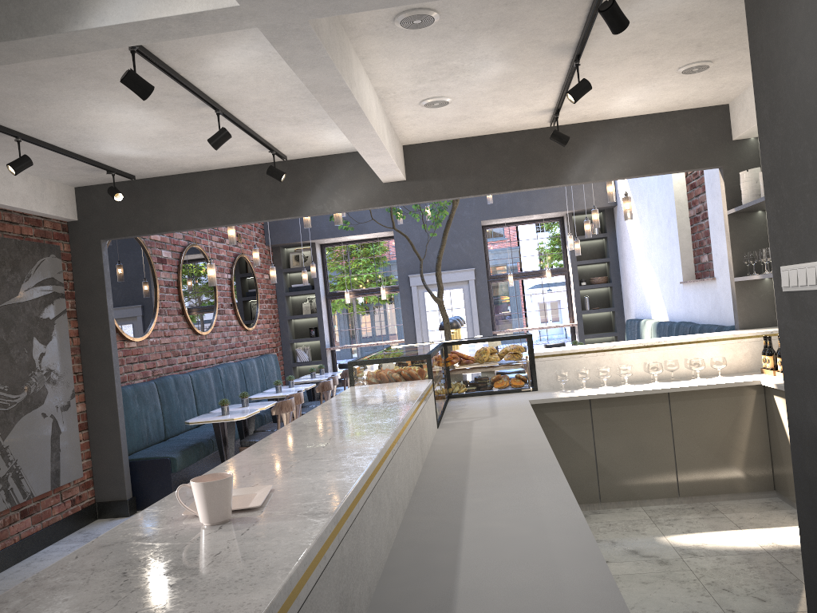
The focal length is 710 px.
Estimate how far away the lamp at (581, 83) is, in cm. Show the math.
Edge pixels: (579, 62), (567, 98)
Actual size ≈ 23.0 cm
Size in pixels = √((579 − 567)² + (98 − 62)²) = 38 px
Distance from the camera = focal length × actual size / size in pixels = 710 × 23.0 / 38 = 429.7 cm
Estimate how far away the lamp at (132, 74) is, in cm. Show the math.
Edge pixels: (130, 51), (152, 92)
Actual size ≈ 22.8 cm
Size in pixels = √((152 − 130)² + (92 − 51)²) = 47 px
Distance from the camera = focal length × actual size / size in pixels = 710 × 22.8 / 47 = 344.4 cm
